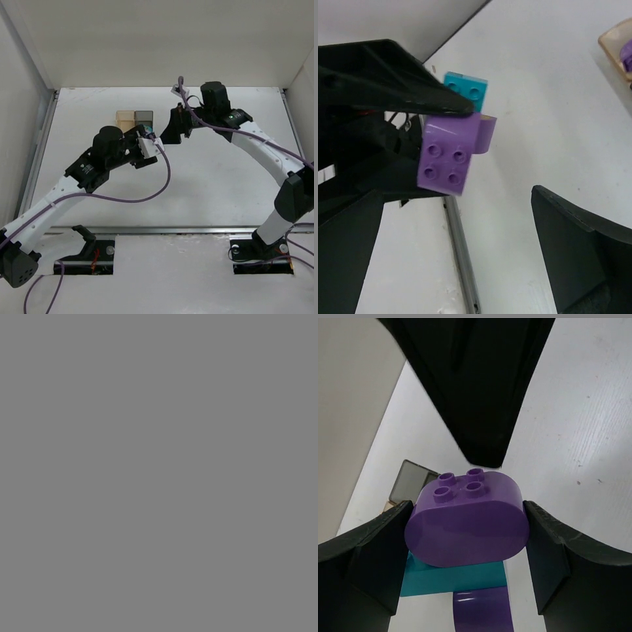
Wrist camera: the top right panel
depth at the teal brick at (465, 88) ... 0.174 metres
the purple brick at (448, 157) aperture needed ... 0.031 metres
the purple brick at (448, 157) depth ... 0.162 metres
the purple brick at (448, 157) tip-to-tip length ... 0.050 metres
